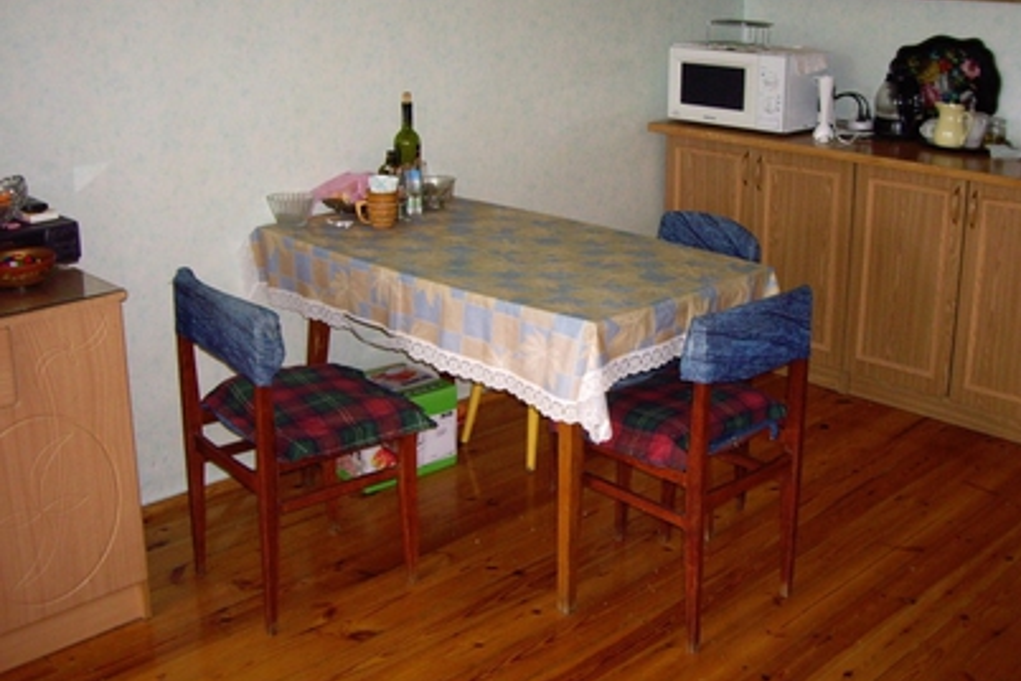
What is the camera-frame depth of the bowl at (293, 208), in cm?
350.5
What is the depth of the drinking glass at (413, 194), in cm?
354.0
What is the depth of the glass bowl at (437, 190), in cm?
371.9
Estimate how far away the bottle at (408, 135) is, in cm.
371.3
